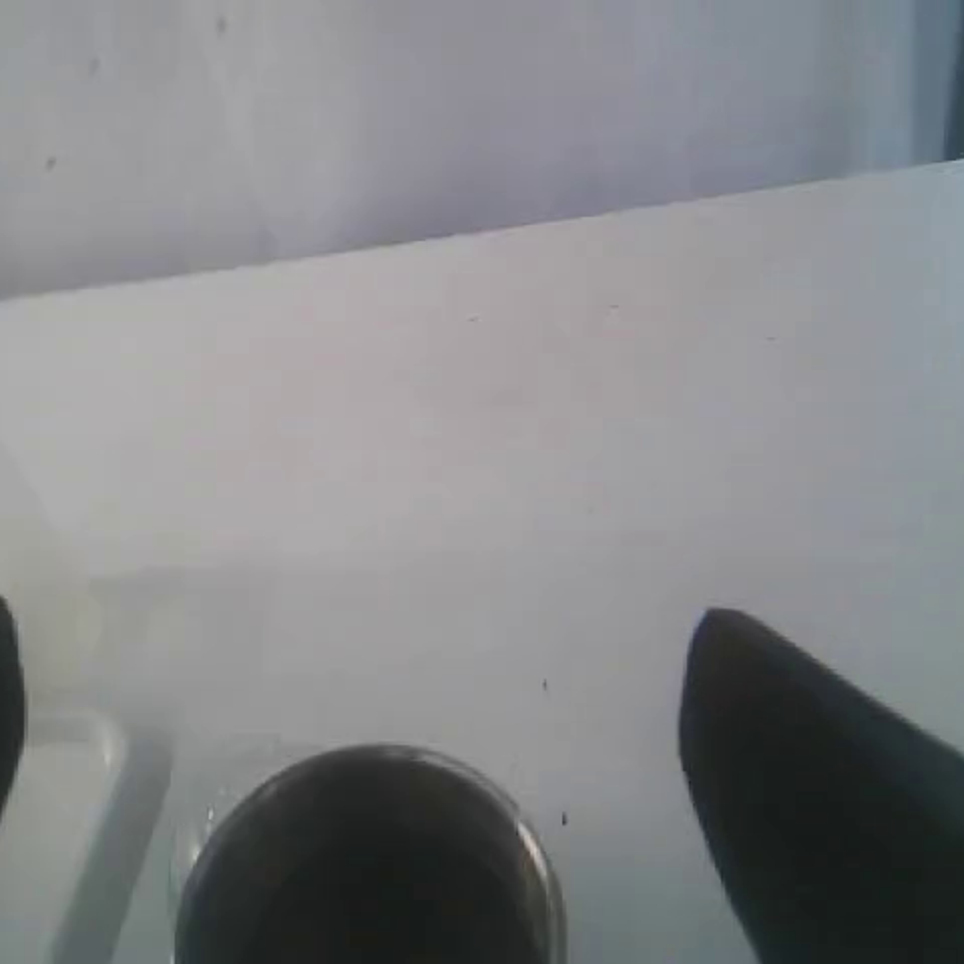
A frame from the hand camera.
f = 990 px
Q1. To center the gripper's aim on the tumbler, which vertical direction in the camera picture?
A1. down

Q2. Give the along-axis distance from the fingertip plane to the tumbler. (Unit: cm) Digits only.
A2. 10.9

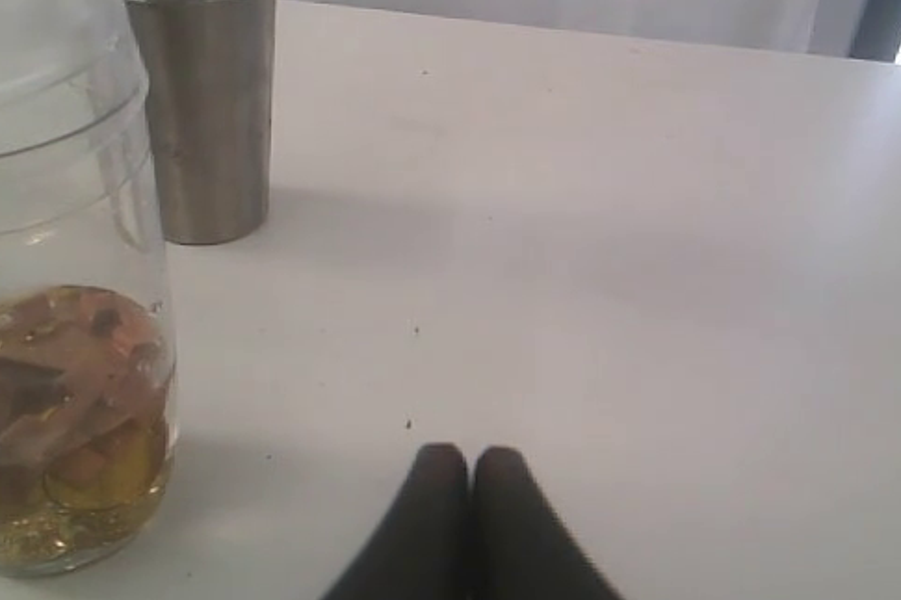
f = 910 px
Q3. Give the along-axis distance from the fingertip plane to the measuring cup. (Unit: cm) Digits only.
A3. 30.0

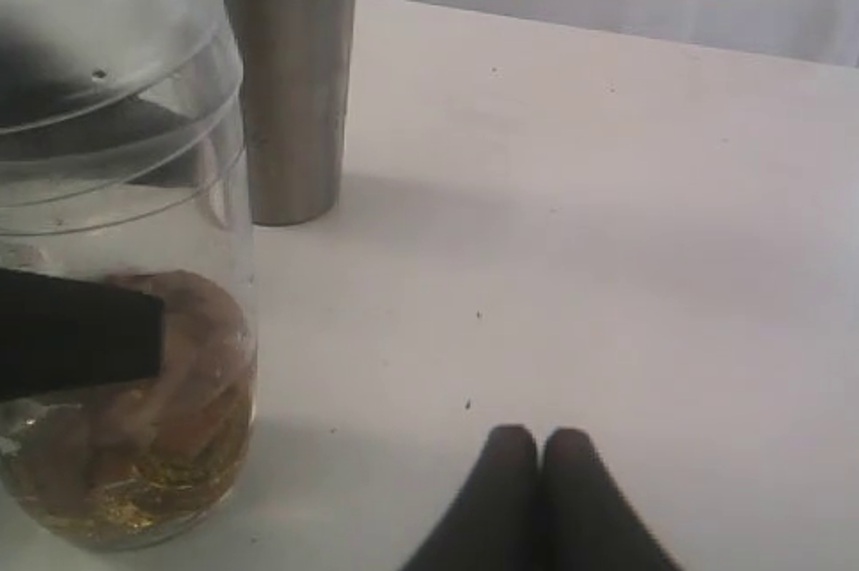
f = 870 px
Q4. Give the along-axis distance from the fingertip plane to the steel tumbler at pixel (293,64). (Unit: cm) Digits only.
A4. 29.3

